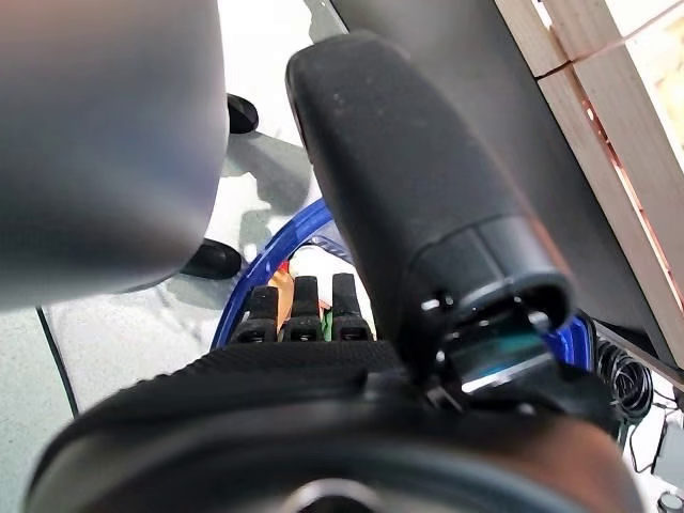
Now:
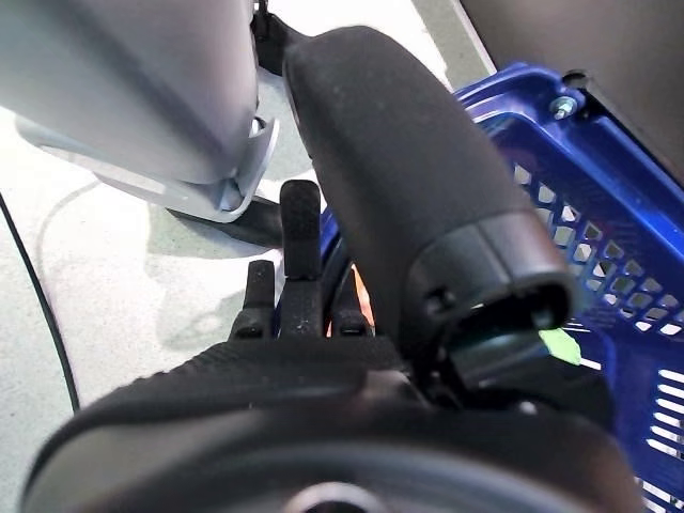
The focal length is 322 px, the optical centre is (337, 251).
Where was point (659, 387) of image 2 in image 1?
hidden
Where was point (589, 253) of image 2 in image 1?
hidden
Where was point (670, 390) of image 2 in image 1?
hidden
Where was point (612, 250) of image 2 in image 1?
hidden
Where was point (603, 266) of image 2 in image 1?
hidden
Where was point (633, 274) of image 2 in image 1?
hidden
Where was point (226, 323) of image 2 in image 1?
[183, 344]
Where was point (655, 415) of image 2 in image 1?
hidden
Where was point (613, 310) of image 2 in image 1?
hidden
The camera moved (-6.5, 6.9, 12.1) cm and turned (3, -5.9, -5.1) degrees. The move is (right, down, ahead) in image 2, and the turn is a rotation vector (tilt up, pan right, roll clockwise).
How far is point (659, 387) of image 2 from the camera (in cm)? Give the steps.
In image 1: hidden, so can't triangulate
Depth by eye: about 31.3 cm
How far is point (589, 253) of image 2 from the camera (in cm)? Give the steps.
In image 1: hidden, so can't triangulate
Depth by eye: about 28.0 cm
